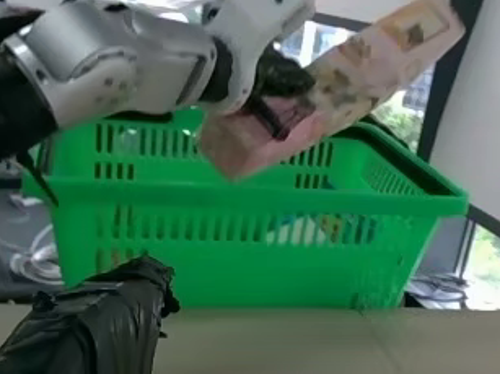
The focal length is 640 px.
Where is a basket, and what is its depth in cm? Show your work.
Pixel: (324, 231)
Endpoints: (52, 207), (462, 211)
Size in pixels = sqrt((462 - 52)^2 + (211 - 207)^2) = 410 px
Physical size ≈ 37.4 cm
Distance from the camera = focal length * physical size / size in pixels = 640 * 37.4 / 410 = 58.4 cm
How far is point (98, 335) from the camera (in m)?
0.07
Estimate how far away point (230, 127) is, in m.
0.49
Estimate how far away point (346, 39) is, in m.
0.56
